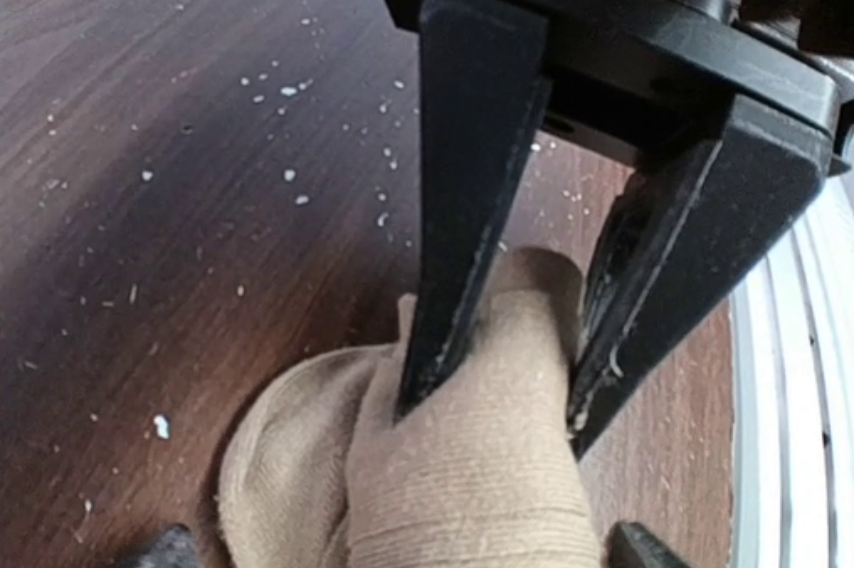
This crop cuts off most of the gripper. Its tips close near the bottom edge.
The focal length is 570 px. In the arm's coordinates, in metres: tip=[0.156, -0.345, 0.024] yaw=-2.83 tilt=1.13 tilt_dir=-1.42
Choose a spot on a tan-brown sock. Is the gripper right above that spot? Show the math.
Tan-brown sock: pixel (476, 550)
Going straight down, the gripper lands at: (405, 549)
Offset right in the picture: about 0.001 m
Offset up in the picture: about -0.004 m
Picture right, in the arm's axes = (cos(yaw), sin(yaw)) = (cos(-2.83), sin(-2.83)) = (-0.952, -0.307)
Picture up, in the arm's axes = (-sin(yaw), cos(yaw)) = (0.307, -0.952)
Move = offset right * picture right + offset up * picture up = 0.001 * (-0.952, -0.307) + (-0.004) * (0.307, -0.952) = (-0.002, 0.004) m
Goal = tip + move = (0.156, -0.345) + (-0.002, 0.004) = (0.154, -0.341) m
Length of the move = sqrt((-0.002)^2 + 0.004^2) = 0.004 m
Lined up (within 0.02 m)? 0.004 < 0.02, so yes
